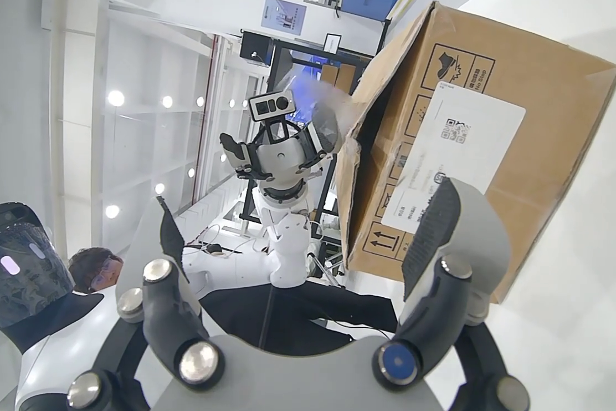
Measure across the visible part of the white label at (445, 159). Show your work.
Real size ≈ 13.4 cm
Edge pixels: (408, 233), (479, 93)
Size in pixels = √((479 - 408)² + (233 - 93)²) = 157 px
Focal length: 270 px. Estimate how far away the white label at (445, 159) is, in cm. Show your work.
Depth = focal length · real size / size in pixels = 270 · 13.4 / 157 = 23.0 cm
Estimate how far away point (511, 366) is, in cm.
23.9
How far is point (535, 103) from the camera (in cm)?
20.6
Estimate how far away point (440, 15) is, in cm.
19.4
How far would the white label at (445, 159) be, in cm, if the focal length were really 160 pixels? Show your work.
Depth = focal length · real size / size in pixels = 160 · 13.4 / 157 = 13.7 cm
